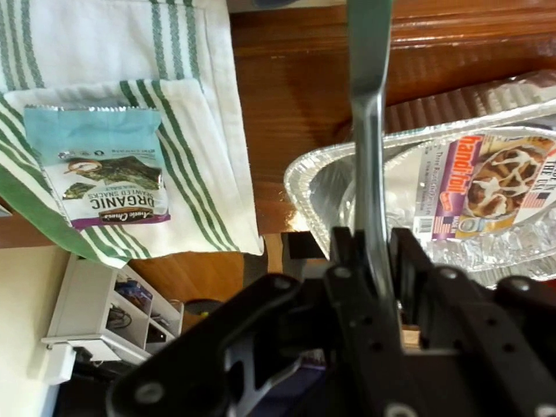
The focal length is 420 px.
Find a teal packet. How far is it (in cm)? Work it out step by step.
Position in the image: (94, 143)
Opposite edges: (42, 169), (163, 158)
Size in the image = √((163 − 42)² + (169 − 158)²) = 121 px
True size ≈ 8.4 cm
Distance = focal length × true size / size in the image = 420 × 8.4 / 121 = 29.2 cm
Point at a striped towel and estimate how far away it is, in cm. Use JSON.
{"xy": [17, 54], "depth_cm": 29.9}
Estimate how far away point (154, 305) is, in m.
3.085
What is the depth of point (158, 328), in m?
3.083
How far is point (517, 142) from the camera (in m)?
0.339
